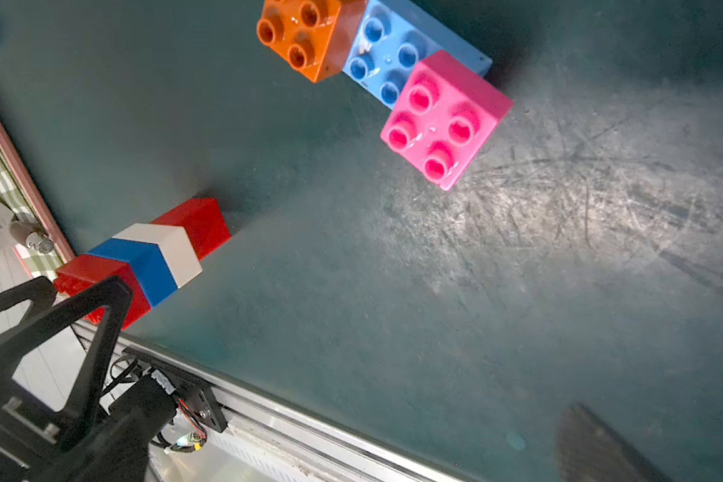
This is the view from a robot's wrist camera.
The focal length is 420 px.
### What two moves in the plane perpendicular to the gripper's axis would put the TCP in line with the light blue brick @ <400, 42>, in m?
It's 0.023m to the right and 0.066m up in the gripper's frame.

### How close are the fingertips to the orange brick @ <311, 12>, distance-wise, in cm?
Close to 12.8cm.

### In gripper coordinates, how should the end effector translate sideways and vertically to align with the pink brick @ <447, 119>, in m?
The alignment correction needed for the pink brick @ <447, 119> in gripper coordinates is 0.036m to the right and 0.047m up.

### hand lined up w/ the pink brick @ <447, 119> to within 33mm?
No

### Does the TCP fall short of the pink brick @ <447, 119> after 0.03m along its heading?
Yes

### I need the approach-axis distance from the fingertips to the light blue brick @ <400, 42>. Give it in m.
Around 0.105m forward.

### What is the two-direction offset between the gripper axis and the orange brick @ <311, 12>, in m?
In the tool frame, pointing the fingers straight at the orange brick @ <311, 12> calls for a shift of 0.011m to the left and 0.076m up.

